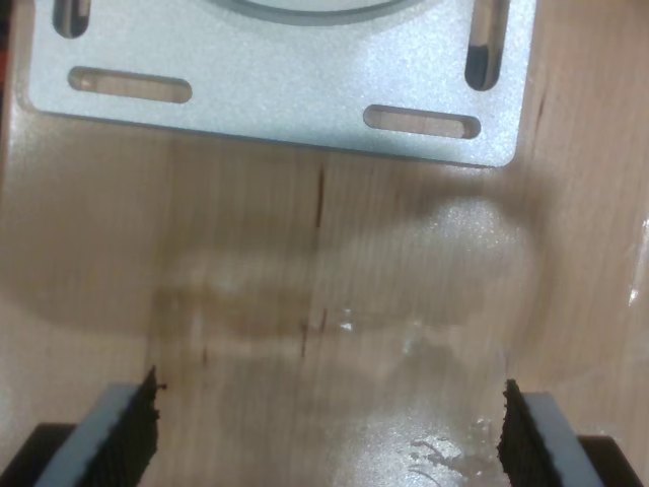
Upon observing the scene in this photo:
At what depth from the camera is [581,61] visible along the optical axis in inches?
6.52

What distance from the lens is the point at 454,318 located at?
0.174 metres

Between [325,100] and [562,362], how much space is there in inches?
3.90

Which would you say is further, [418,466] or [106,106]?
[418,466]

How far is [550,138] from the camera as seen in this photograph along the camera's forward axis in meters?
0.168

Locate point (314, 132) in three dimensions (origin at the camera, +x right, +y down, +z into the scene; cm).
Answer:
(-0.4, -2.8, 16.1)

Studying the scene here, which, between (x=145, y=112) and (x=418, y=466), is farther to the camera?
(x=418, y=466)

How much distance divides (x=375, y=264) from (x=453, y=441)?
5.7cm

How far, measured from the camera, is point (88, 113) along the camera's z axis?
0.156 metres

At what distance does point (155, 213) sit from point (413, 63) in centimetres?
7.8

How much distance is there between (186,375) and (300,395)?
3.2cm

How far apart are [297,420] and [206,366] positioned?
3.0 cm

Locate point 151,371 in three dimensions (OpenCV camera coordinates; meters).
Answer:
(-0.050, 0.036, 0.171)

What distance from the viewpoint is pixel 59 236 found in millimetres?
165

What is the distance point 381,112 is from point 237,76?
0.038 meters

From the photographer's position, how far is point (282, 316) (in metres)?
0.171

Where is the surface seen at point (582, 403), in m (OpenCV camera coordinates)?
(0.072, 0.046, 0.178)

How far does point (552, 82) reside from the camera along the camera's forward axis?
0.546 ft

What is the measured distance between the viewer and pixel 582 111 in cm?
16.8

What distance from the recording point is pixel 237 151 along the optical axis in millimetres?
164
